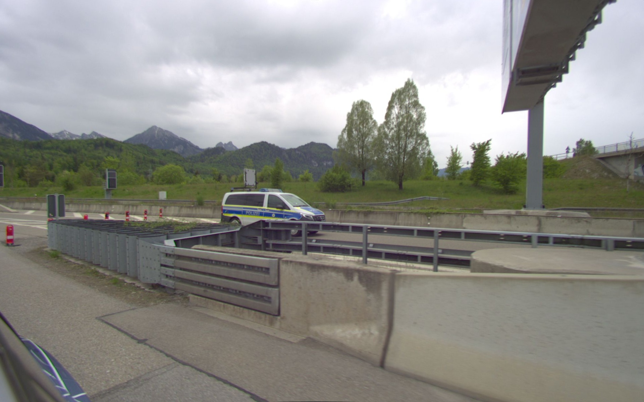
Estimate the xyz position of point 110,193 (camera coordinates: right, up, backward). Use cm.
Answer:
(-3455, 98, -5608)

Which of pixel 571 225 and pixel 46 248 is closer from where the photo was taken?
pixel 46 248

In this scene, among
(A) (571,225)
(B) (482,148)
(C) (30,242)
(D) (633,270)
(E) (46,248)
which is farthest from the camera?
(B) (482,148)

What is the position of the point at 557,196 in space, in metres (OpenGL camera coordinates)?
(25.80, 0.33, -35.91)

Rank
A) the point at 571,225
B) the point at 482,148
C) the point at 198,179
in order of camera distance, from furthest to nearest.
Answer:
the point at 198,179, the point at 482,148, the point at 571,225

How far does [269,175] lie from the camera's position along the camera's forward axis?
185ft

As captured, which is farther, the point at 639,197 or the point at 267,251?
the point at 639,197

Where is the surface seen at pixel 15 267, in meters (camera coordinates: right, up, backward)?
(-7.20, -1.58, -8.00)

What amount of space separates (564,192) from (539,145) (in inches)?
1060

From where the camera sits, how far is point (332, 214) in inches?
830

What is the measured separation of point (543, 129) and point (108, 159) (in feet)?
240

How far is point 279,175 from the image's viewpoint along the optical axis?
171ft

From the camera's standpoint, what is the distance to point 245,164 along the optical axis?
2930 inches

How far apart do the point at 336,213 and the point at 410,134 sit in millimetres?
25744

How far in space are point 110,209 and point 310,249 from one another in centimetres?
3051

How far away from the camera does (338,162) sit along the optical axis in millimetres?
52024

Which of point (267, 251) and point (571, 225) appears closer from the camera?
point (267, 251)

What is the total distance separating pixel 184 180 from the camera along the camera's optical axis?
7775cm

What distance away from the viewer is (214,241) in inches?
284

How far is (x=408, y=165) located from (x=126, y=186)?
63.0 m

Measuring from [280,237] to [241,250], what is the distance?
1.01 metres

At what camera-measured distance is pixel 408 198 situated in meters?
41.8

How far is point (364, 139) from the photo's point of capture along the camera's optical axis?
163 feet
